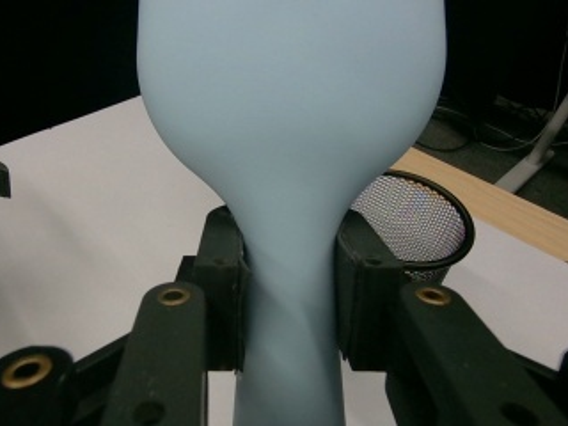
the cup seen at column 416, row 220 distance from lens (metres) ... 0.293
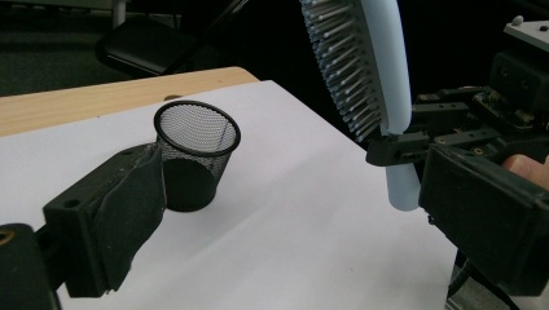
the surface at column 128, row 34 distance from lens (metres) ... 1.015
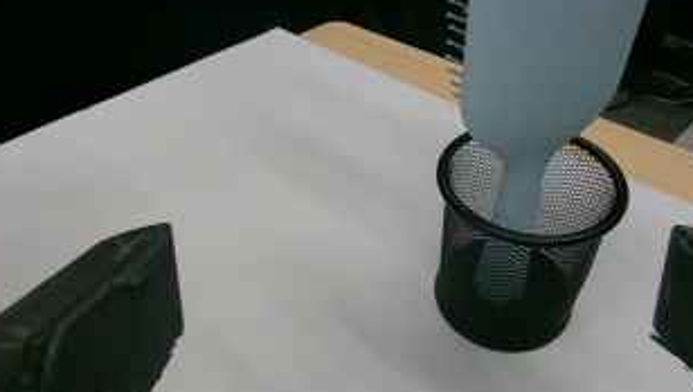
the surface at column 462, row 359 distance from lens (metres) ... 0.269
